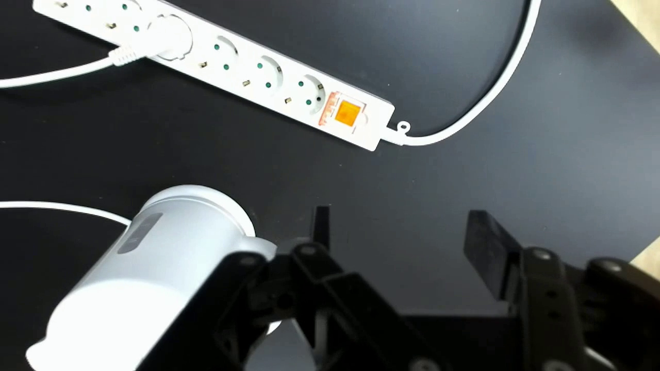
**Question:** How far does the point at <214, 205> sit from the switch at <347, 112>, in centimetres? Digits only.
**Answer:** 17.4

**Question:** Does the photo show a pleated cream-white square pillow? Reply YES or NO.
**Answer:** NO

**Question:** Check whether the distance from the camera to the point at <239, 77> exceeds 90 centimeters. Reply YES or NO.
**Answer:** NO

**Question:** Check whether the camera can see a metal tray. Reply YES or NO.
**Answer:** NO

